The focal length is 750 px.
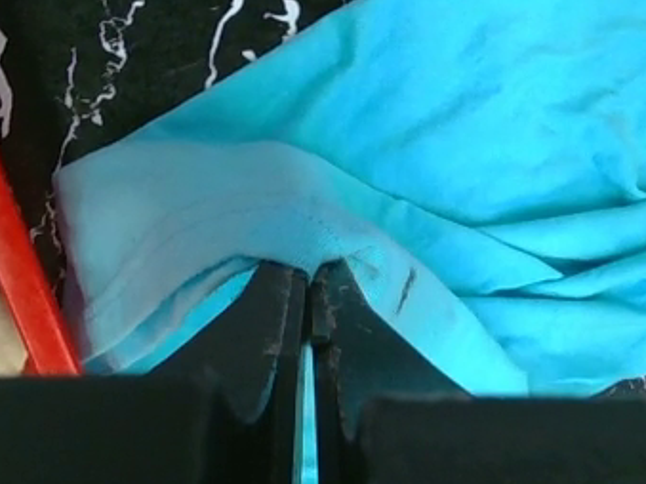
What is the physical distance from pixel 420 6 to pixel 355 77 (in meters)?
0.047

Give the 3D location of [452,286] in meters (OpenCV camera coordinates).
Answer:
(0.063, 0.021, 0.368)

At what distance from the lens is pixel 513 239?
1.207 ft

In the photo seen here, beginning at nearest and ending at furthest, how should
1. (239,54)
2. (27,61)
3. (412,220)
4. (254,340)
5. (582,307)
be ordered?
(254,340), (27,61), (239,54), (412,220), (582,307)

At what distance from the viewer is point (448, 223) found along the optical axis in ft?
1.188

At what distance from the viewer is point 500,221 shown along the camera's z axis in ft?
1.232

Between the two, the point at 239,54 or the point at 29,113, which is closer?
the point at 29,113

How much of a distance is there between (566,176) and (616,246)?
0.043 m

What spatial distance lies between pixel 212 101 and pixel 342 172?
0.068m

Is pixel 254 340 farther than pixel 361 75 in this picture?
No

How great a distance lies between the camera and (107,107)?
317mm

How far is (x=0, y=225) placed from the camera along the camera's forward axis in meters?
0.244

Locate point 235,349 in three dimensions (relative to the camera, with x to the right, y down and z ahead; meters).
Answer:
(-0.011, 0.013, 0.095)

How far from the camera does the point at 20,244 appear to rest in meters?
0.247

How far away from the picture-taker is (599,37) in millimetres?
378

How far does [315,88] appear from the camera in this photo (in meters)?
0.337

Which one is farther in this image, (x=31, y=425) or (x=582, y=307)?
(x=582, y=307)

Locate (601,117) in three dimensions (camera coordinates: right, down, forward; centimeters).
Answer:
(14.6, -6.6, 38.6)

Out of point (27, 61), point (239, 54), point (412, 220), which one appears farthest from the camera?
point (412, 220)

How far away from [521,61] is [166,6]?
176mm

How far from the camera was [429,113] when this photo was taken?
35.8 cm

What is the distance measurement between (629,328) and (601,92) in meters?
0.126

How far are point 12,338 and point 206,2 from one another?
0.530 ft
